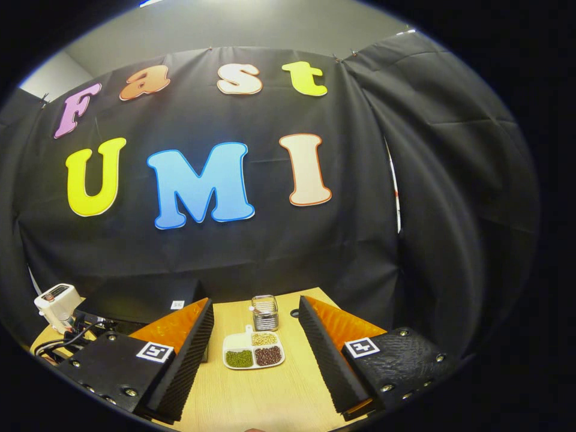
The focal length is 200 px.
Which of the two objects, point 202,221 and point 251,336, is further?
point 202,221

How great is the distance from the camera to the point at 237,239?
60.3 cm

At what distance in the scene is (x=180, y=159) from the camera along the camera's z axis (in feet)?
1.66

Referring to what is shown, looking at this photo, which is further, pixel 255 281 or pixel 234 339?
pixel 255 281

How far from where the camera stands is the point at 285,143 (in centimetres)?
61.3

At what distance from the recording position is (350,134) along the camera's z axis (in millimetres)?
670

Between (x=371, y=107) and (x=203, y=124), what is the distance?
0.69 meters

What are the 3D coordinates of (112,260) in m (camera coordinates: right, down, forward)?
(-0.611, 0.183, 0.448)

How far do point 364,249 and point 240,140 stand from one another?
2.101 ft

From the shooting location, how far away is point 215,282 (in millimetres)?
595

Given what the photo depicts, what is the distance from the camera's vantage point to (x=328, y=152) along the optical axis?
667mm

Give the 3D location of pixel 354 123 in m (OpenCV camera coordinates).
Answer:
(0.287, -0.416, 0.664)

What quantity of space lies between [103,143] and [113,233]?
381 millimetres

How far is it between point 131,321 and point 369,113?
1.09m

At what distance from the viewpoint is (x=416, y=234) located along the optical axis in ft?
1.94

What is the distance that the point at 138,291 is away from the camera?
360 millimetres
